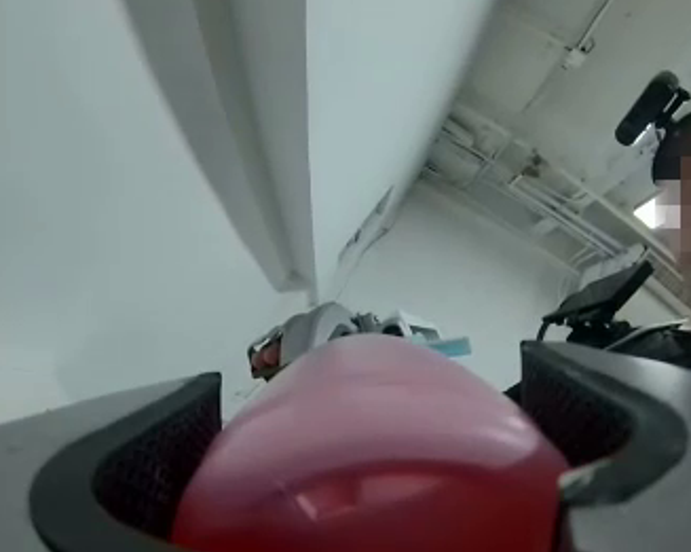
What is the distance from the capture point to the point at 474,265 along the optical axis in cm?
268.5

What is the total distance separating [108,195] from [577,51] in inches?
73.99

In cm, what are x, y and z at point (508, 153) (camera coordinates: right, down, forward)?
(122.5, -87.5, 207.7)

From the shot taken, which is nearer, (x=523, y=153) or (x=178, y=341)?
(x=178, y=341)

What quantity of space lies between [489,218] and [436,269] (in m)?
0.761

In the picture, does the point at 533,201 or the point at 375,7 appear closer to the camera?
the point at 375,7

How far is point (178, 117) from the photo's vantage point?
1.466 ft

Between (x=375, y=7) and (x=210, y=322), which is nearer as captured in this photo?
(x=375, y=7)

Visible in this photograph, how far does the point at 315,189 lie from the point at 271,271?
810 millimetres

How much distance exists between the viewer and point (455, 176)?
2.662 meters

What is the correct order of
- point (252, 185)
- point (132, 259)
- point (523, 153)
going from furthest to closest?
point (523, 153) → point (252, 185) → point (132, 259)

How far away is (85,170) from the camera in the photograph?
368 millimetres

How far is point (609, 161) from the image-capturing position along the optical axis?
1.739 meters

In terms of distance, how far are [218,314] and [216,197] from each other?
2.142ft

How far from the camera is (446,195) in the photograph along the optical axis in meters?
2.823

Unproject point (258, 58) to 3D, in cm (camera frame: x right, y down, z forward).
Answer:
(-14.6, -33.9, 42.2)

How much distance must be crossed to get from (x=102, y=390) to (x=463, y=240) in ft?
8.775

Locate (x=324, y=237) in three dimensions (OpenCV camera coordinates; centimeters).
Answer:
(-7.8, -13.8, 116.9)

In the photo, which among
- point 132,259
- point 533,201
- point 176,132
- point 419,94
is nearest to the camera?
point 176,132

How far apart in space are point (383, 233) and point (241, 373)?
5.029 feet

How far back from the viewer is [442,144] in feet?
7.878

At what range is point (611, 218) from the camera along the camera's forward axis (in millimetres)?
2103

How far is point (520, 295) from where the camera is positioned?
8.689ft
